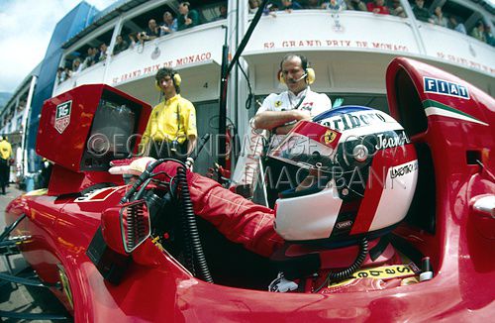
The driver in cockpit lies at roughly seventy-four centimetres from the camera.
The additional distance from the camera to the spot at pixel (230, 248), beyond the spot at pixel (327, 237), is twenty centimetres.
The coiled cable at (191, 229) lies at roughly eighty-one centimetres from the camera.
